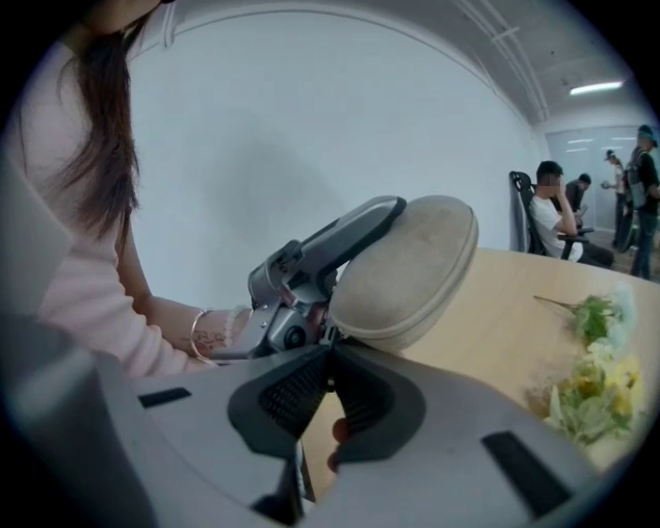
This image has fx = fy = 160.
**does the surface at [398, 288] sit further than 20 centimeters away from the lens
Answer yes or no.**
No

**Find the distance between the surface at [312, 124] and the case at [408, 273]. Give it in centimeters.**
Around 49.6 centimeters, point to point.

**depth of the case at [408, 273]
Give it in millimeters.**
About 99 millimeters.

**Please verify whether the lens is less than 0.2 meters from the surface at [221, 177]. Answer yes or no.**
No

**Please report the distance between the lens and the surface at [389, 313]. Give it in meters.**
Somewhere near 0.097 meters.

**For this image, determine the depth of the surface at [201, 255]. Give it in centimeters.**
Depth: 35.1 centimeters.

